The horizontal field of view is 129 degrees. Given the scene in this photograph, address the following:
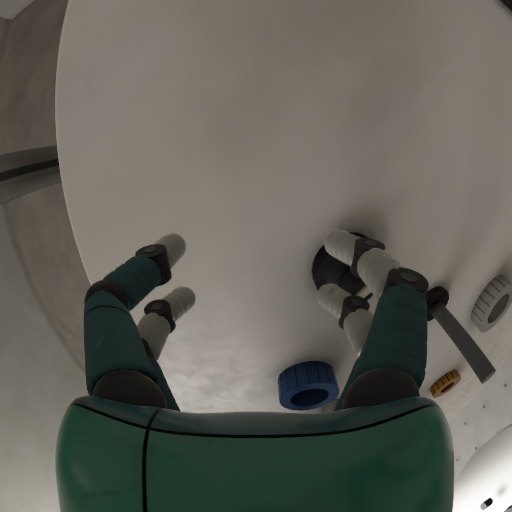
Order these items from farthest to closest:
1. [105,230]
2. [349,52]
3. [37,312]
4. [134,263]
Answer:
[37,312] → [105,230] → [349,52] → [134,263]

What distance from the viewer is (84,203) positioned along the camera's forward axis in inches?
6.89

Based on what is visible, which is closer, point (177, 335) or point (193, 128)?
point (193, 128)

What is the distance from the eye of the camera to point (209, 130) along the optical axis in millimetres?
153

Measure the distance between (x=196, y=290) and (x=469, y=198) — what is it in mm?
315

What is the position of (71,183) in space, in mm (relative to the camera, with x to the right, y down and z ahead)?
(-181, -71, 165)

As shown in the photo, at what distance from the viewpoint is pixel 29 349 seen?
104.4cm

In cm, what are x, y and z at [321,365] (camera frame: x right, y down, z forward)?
(8.4, 14.1, 26.3)

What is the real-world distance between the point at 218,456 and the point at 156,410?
1.9 cm

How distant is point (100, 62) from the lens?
115 millimetres

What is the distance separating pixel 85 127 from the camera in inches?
5.61

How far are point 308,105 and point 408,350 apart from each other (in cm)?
17.0

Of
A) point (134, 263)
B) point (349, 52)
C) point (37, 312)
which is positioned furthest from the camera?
point (37, 312)

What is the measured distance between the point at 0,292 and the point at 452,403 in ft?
8.226

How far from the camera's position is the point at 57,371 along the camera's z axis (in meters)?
1.296

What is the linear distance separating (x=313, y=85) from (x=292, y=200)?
0.096 metres

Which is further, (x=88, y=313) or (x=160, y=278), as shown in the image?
(x=160, y=278)

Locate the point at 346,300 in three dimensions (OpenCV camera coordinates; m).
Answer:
(0.052, 0.026, 0.123)

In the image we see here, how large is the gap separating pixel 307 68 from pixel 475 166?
8.13 inches

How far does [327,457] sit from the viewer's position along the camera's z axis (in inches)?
0.85

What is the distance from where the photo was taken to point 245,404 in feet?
1.060

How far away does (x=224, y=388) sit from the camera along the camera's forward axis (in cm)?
29.9
